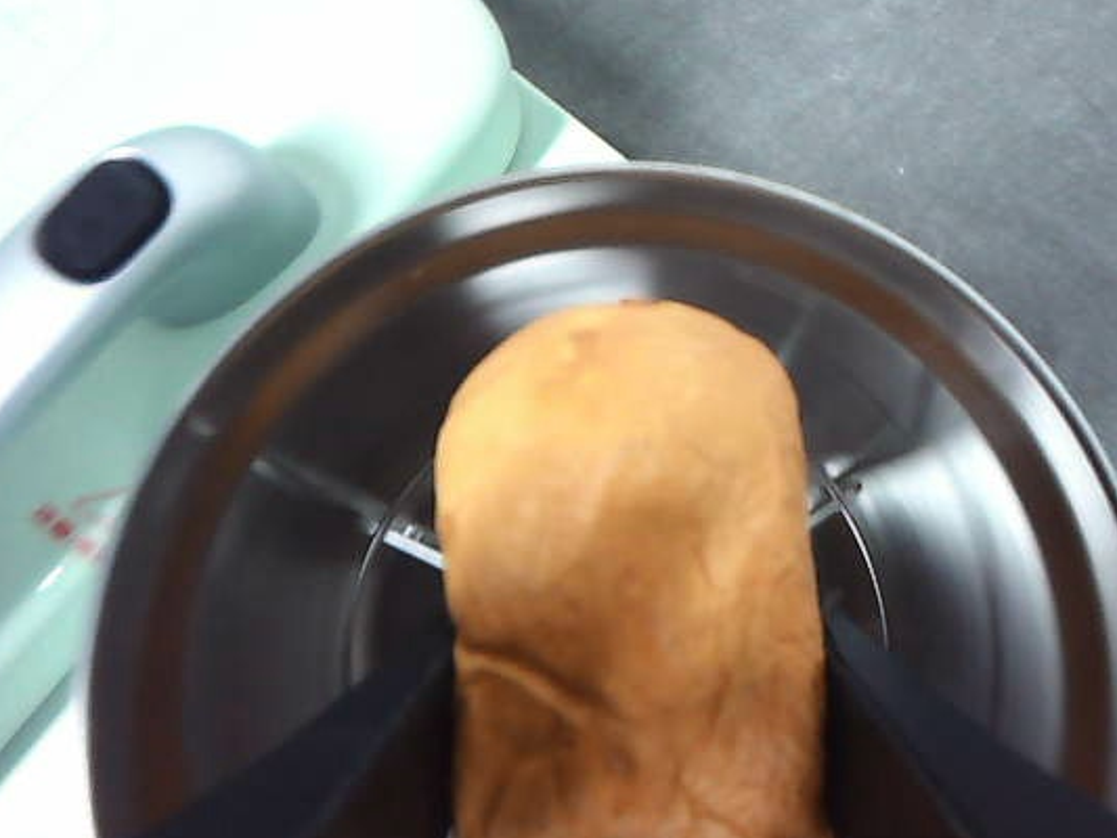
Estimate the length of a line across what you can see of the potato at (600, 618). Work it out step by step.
True span ≈ 3.7 cm
Endpoints: (455, 628), (818, 604)
Span in pixels = √((818 - 455)² + (628 - 604)²) = 364 px
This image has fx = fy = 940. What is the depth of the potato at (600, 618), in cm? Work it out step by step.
Distance from the camera = focal length · true span / span in pixels = 940 · 3.7 / 364 = 9.6 cm
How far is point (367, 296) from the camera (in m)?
0.149
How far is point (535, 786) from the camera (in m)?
0.088
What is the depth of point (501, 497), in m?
0.092
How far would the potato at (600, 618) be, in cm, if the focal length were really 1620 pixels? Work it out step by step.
Distance from the camera = focal length · true span / span in pixels = 1620 · 3.7 / 364 = 16.5 cm
